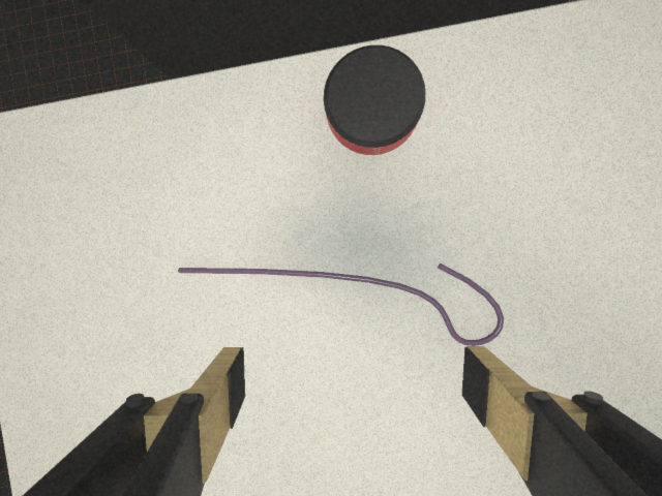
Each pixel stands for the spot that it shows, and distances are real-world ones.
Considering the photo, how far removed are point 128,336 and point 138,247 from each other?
0.088m

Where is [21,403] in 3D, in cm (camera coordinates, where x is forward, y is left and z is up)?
(35.6, 31.2, -15.7)

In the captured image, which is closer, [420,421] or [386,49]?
[386,49]

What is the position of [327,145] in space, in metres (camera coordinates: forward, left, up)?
(0.329, 0.003, 0.096)

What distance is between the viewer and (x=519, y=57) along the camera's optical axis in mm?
315

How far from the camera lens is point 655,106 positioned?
308mm

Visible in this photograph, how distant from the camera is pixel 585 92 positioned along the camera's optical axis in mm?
312

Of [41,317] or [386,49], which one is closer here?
[386,49]

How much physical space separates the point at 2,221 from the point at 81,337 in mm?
141

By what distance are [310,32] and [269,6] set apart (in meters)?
0.126

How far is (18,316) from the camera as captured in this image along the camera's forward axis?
35.4cm

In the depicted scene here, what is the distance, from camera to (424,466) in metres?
0.329

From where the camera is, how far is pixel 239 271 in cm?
33.2

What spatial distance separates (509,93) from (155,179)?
1.108 ft

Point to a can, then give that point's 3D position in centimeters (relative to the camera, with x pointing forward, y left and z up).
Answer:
(373, 99), at (29.0, -3.5, 12.2)

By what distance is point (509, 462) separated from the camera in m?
0.324

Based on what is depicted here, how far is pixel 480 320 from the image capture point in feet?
1.059

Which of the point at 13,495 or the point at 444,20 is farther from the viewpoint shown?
the point at 444,20
